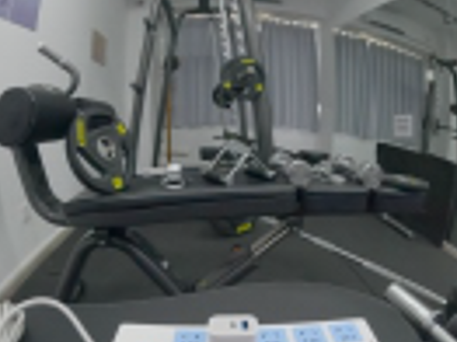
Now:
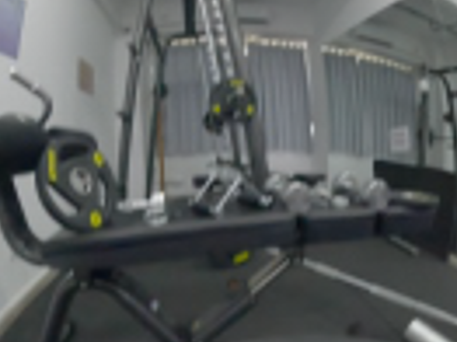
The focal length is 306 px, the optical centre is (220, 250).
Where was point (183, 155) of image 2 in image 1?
[190, 127]
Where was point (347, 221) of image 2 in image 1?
[342, 196]
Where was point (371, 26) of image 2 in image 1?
[384, 12]
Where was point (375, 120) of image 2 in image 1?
[381, 104]
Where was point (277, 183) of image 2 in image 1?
[281, 158]
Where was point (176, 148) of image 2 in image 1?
[184, 120]
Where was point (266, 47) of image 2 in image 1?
[278, 25]
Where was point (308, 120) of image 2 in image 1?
[316, 100]
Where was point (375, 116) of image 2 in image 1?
[382, 101]
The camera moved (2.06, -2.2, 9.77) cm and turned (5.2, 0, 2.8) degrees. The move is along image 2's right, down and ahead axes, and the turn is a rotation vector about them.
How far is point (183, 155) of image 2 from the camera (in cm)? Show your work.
Same point in image 1: (190, 127)
Lens distortion: too large to triangulate
Depth ≈ 426.7 cm
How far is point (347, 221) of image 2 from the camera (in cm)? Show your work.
Same point in image 1: (342, 196)
Lens distortion: too large to triangulate
Depth ≈ 74.5 cm
